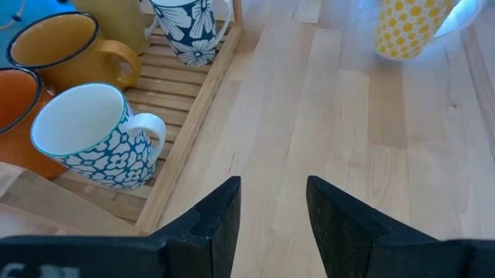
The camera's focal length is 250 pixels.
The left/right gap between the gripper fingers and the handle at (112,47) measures 18.8 centimeters to the left.
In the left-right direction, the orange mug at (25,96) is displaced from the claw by 27.1 centimeters to the left.
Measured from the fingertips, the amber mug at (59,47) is 39.1 centimeters away.
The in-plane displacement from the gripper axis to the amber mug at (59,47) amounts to 27.6 centimeters to the left and 6.1 centimeters up.
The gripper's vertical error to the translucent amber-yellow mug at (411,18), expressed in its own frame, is 9.4 centimeters up.
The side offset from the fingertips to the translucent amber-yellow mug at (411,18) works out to 19.1 centimeters to the right.
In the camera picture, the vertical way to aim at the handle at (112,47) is up.
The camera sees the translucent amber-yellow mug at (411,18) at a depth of 30.8 centimeters.
